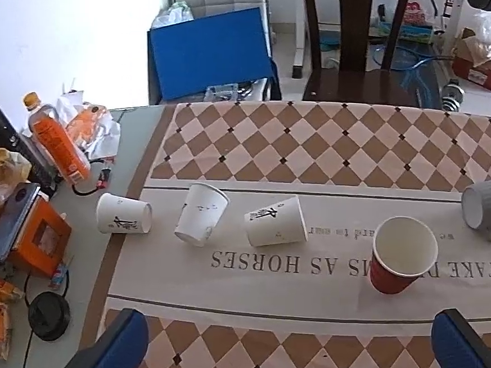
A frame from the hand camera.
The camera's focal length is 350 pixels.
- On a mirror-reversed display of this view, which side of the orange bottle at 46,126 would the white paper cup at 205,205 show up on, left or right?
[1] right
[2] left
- [2] left
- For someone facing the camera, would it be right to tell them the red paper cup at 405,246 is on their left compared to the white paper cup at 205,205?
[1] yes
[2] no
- [1] yes
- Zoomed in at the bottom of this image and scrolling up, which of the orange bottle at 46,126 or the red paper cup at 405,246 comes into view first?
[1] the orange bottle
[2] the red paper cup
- [2] the red paper cup
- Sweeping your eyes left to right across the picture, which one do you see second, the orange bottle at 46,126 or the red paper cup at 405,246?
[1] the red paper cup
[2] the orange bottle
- [1] the red paper cup
